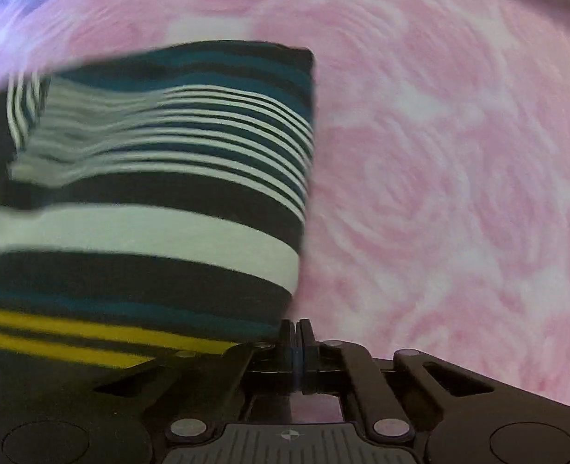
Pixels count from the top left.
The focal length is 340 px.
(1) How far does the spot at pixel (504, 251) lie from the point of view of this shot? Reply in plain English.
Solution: The spot at pixel (504, 251) sits about 0.200 m away.
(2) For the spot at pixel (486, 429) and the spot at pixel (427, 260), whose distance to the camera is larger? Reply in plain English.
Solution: The spot at pixel (427, 260), it's more distant.
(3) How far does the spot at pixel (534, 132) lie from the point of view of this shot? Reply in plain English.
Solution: About 0.226 m.
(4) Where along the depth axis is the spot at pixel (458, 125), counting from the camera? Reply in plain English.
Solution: About 0.226 m.
